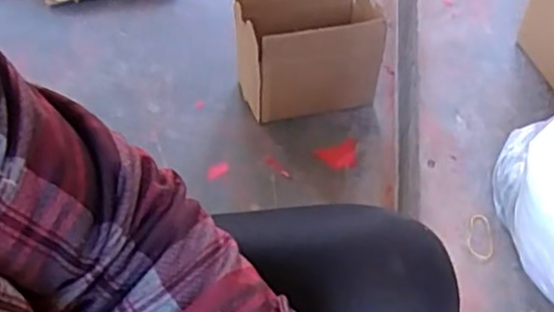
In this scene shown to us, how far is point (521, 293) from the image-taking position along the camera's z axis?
66.1 centimetres

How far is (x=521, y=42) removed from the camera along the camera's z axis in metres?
0.869

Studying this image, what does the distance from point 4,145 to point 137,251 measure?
9.5 centimetres

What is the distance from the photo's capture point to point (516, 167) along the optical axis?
690mm

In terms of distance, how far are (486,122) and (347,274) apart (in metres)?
0.489

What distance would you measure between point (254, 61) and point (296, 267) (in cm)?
62.2

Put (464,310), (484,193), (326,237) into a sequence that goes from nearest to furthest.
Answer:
(326,237)
(464,310)
(484,193)

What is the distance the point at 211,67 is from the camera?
3.752 ft

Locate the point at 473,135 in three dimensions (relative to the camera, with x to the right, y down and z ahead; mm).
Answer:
(252, -26, 801)

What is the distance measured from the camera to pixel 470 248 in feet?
2.283

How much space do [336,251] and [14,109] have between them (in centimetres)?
20.6

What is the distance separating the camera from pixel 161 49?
119.1cm

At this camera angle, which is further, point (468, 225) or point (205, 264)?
point (468, 225)

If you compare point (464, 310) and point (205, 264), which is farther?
point (464, 310)

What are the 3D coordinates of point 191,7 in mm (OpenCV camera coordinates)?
(-160, -278, 1244)

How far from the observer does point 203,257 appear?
1.133 feet

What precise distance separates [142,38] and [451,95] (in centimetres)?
62.1

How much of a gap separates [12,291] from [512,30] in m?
0.788

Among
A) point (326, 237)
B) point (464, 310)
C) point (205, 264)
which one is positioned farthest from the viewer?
point (464, 310)

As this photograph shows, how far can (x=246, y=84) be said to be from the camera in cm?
103.7

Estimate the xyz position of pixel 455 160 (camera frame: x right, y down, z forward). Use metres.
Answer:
(0.219, 0.006, 0.767)

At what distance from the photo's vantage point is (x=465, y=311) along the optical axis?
0.652 meters
